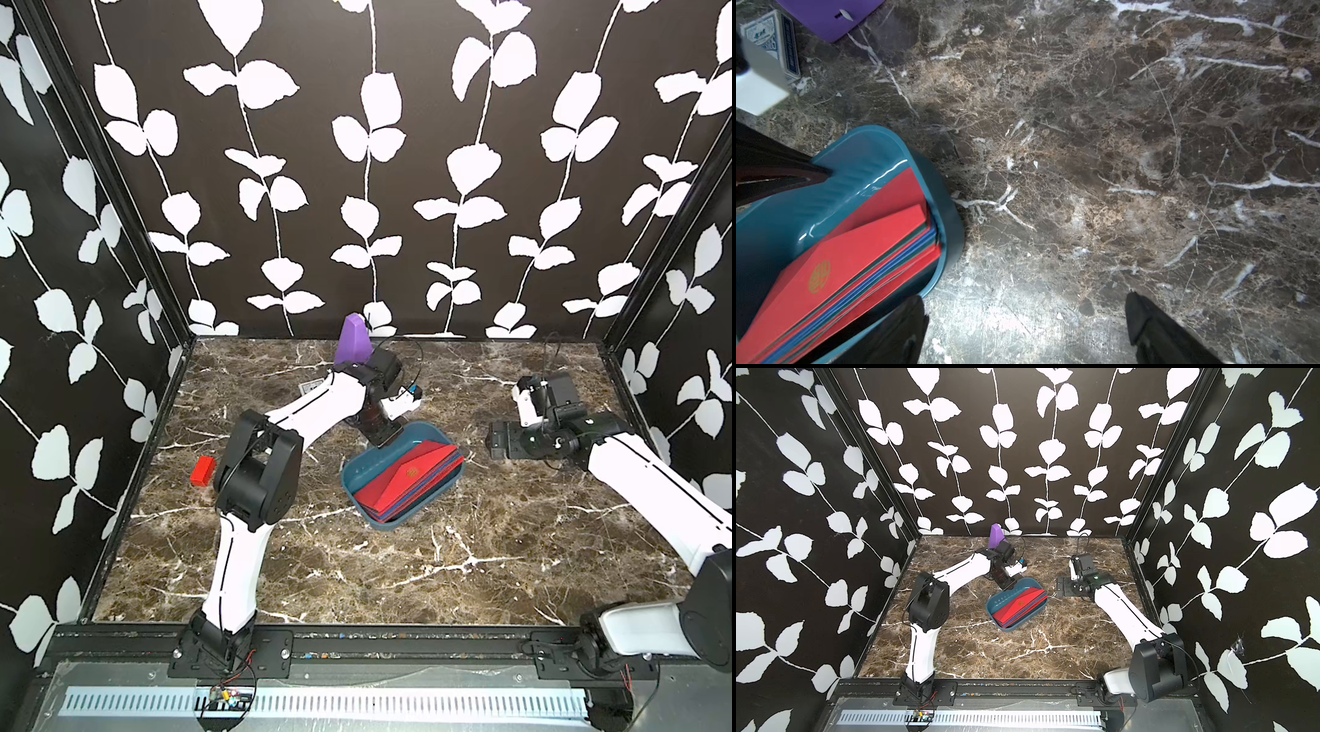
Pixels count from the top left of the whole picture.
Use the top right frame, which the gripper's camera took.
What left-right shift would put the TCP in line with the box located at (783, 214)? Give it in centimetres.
left by 27.5 cm
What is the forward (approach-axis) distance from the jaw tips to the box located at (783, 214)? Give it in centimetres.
12.9 cm
